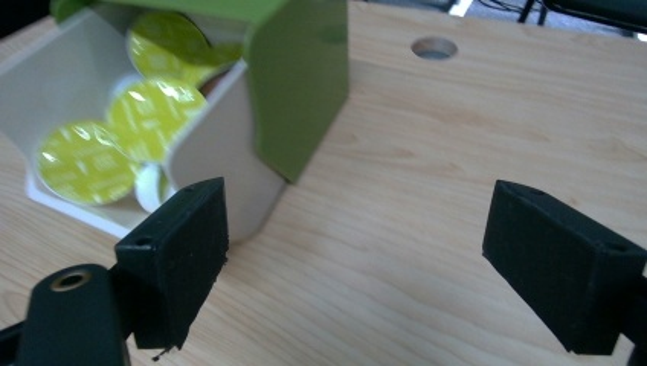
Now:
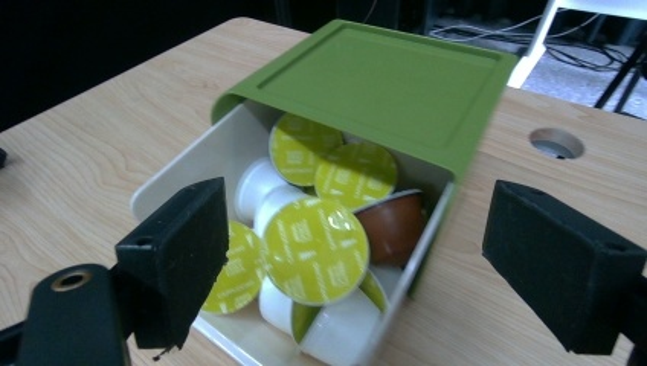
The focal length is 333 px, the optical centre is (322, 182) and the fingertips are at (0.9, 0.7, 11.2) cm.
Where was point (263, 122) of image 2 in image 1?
[116, 27]
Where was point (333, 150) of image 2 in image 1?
[198, 54]
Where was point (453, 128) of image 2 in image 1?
out of view
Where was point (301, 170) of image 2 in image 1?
[166, 73]
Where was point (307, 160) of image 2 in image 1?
[172, 65]
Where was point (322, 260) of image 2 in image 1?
[166, 127]
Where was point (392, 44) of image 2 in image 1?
out of view
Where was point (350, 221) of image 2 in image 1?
[192, 94]
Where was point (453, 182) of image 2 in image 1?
[250, 29]
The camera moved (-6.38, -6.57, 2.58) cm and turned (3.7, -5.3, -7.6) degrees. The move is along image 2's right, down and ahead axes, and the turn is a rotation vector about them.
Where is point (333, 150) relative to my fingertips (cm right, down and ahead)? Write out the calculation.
Match in image 1: (198, 54)
Lens distortion: small
Corrected for the turn = (198, 54) rotated by (-3.7, 5.3, 7.6) degrees = (250, 69)
Disparity in x = 250 - 333 = -83 px
Pixels from centre = 250 - 322 = -72 px
Depth = (focal length * move right - pixels from centre * move ahead) / disparity = (333 * (-6.38) - (-72) * 2.58) / (-83) = (-2124.54 - (-185.76)) / (-83) = -1938.78 / (-83) = 23.4 cm
Right of the camera = (x - centre x) * depth / focal length = (333 - 322) * 23.4 / 333 = 0.8 cm
Down from the camera = (y - centre y) * depth / focal length = (150 - 182) * 23.4 / 333 = -2.2 cm
Offset = (right, down, depth) - fingertips = (0.8, -2.2, 23.4) - (0.9, 0.7, 11.2) = (-0.1, -2.9, 12.2) cm
Would closing now pinch that exact spot? no
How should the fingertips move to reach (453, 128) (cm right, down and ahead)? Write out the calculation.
Match in image 1: out of view, so can't triangulate
Depth by eye ~ 16.6 cm
Right of the camera = (x - centre x) * depth / focal length = (453 - 322) * 16.6 / 333 = 6.5 cm
Down from the camera = (y - centre y) * depth / focal length = (128 - 182) * 16.6 / 333 = -2.7 cm
Offset = (right, down, depth) - fingertips = (6.5, -2.7, 16.6) - (0.9, 0.7, 11.2) = (5.6, -3.4, 5.4) cm
Would closing now pinch that exact spot? no
